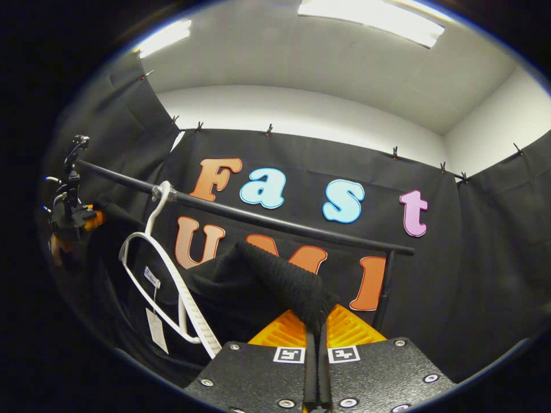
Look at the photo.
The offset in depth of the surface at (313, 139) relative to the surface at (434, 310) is 532 mm.
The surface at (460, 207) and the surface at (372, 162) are 717 mm apart.
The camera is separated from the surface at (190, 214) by 993 mm.
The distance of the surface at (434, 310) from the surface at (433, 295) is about 113 mm.
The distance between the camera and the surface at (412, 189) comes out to 814 mm.
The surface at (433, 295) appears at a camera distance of 572 mm.
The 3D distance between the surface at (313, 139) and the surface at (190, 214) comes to 895 mm.
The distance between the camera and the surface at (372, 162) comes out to 918 mm.
